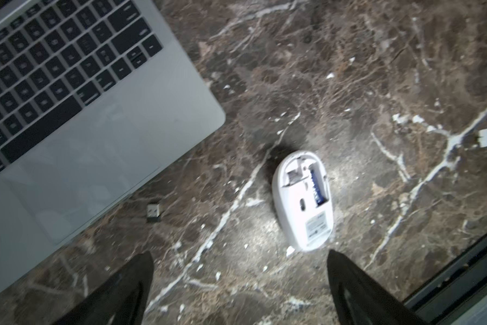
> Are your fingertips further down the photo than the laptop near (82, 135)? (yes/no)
yes
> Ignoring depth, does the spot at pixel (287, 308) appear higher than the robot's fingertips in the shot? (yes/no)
no
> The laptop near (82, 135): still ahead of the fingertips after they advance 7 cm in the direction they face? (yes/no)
yes
